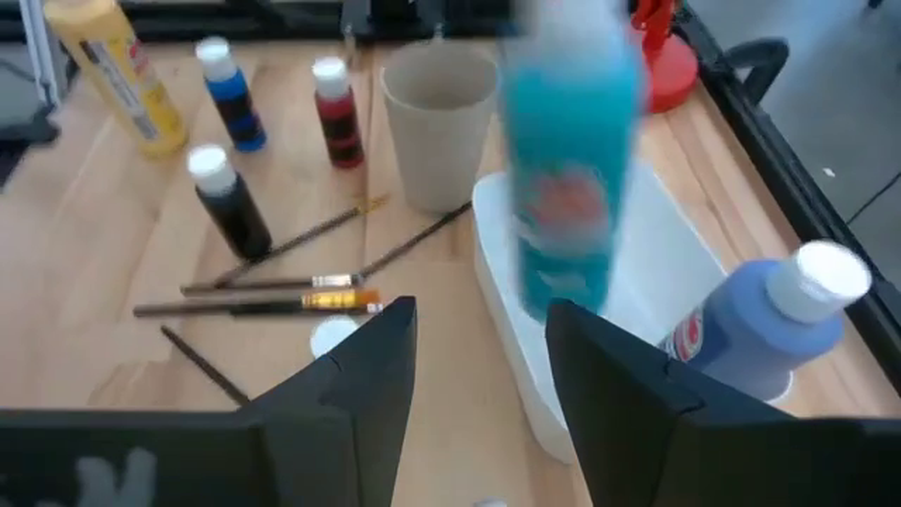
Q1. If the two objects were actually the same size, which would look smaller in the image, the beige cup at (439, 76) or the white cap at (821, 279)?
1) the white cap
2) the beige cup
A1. 2

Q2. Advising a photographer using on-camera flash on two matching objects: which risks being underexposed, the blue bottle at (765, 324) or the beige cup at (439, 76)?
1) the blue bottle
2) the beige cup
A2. 2

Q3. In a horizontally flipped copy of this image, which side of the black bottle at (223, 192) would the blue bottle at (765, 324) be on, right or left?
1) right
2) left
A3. 2

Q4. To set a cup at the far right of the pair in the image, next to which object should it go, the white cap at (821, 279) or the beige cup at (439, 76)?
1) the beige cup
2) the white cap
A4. 2

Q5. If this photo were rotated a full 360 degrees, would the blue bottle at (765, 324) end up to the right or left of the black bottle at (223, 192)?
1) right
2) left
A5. 1

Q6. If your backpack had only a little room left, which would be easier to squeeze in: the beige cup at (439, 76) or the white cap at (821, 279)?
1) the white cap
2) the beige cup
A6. 1

